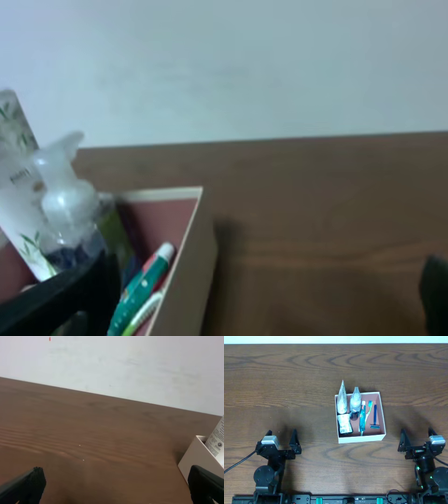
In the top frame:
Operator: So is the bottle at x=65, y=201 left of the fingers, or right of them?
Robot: Left.
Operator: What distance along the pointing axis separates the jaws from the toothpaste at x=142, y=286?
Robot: ~15.1 centimetres.
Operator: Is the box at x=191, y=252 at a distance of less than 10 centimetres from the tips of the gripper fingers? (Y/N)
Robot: N.
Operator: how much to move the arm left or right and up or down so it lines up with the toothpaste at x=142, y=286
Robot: Left 12.8 centimetres; down 16.2 centimetres.
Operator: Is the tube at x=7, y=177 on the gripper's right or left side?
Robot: Left.
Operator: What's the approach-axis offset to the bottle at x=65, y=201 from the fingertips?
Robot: ~14.0 centimetres.
